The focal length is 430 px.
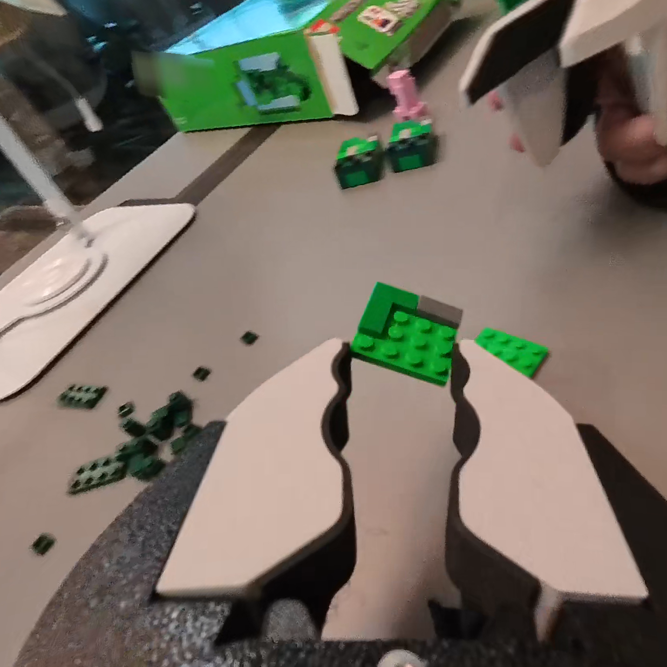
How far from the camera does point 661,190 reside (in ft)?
0.681

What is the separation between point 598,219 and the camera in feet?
0.743

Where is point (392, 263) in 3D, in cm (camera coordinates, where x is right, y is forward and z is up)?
(3.9, 27.2, 4.2)

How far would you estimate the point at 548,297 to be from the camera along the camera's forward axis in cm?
20.3

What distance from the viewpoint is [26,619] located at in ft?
0.647

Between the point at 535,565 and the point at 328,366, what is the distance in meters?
0.068

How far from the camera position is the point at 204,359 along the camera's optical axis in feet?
0.910

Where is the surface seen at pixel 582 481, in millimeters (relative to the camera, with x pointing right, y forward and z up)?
(46, 72, -27)

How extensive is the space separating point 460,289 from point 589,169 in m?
0.121

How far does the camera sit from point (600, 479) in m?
0.072

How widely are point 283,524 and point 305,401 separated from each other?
0.112 ft

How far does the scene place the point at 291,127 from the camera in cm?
50.1

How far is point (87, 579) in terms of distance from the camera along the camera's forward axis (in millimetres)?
66

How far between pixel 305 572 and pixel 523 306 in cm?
17.9

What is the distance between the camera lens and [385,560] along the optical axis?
0.150m

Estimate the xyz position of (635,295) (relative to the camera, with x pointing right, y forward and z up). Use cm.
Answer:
(13.9, 18.3, 1.7)
